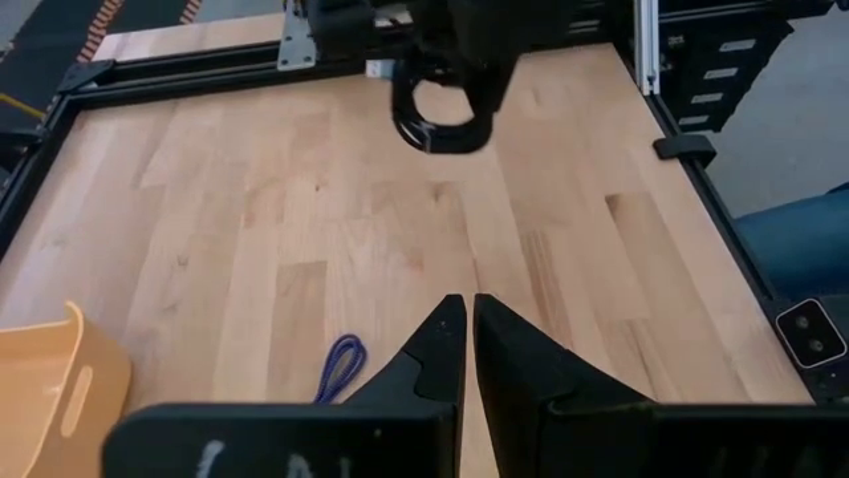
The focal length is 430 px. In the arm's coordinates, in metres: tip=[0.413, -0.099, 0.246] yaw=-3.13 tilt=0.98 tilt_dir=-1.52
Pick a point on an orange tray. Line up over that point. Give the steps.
Orange tray: pixel (72, 384)
Where the gripper would land: (464, 472)
Error right in the picture ≈ -0.265 m
Error up in the picture ≈ 0.046 m
Picture right, in the arm's axes = (cos(yaw), sin(yaw)) = (cos(-3.13), sin(-3.13)) = (-1.000, -0.012)
Picture up, in the arm's axes = (-sin(yaw), cos(yaw)) = (0.012, -1.000)
Move = error right * picture right + error up * picture up = -0.265 * (-1.000, -0.012) + 0.046 * (0.012, -1.000) = (0.266, -0.043) m
Goal = tip + move = (0.413, -0.099) + (0.266, -0.043) = (0.679, -0.142) m
Length of the move = sqrt(0.266^2 + (-0.043)^2) = 0.269 m
Lined up before moving (within 0.02 m)? 0.269 >= 0.02, so no
